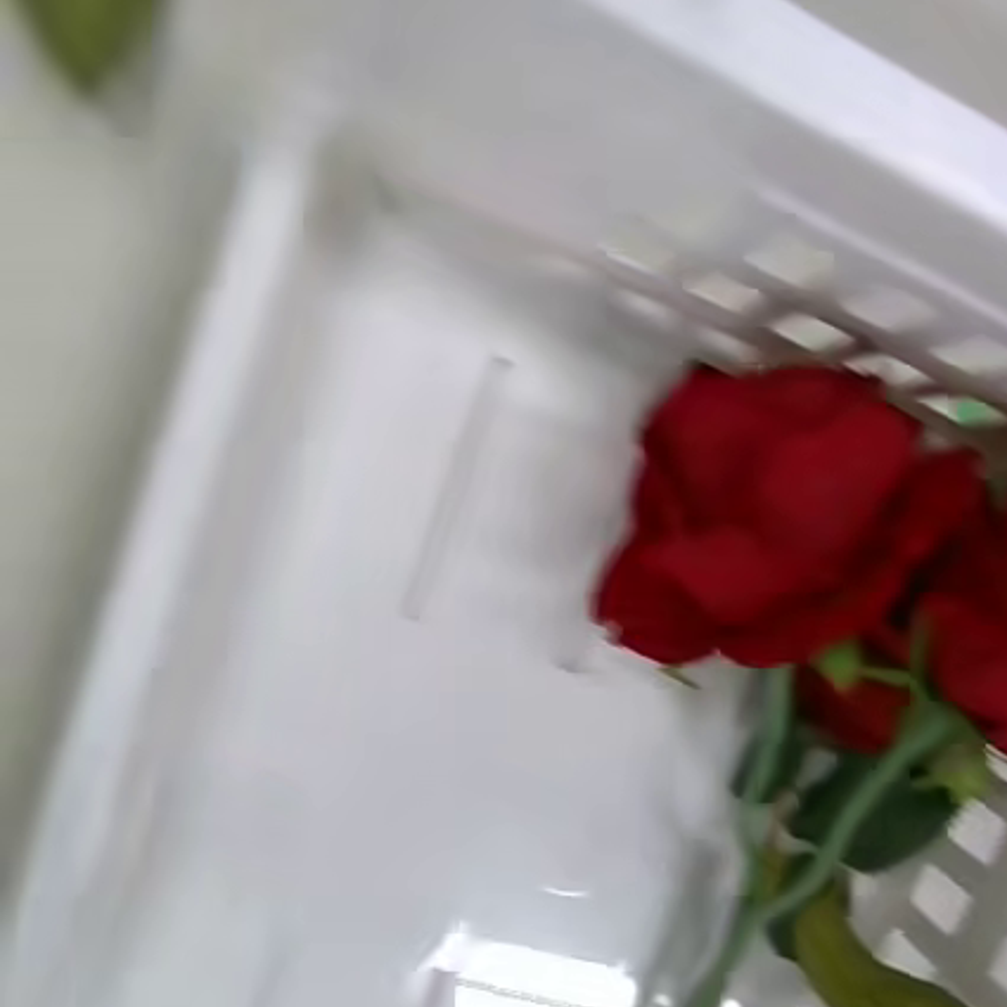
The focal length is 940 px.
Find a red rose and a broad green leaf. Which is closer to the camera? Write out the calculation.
Red rose: at (794, 510), depth ≈ 21.4 cm
Broad green leaf: at (835, 963), depth ≈ 28.2 cm
Compare the depths: 21.4 < 28.2
Closer to the camera: red rose
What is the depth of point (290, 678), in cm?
26.7
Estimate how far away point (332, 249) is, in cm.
24.4
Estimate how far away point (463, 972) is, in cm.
29.8
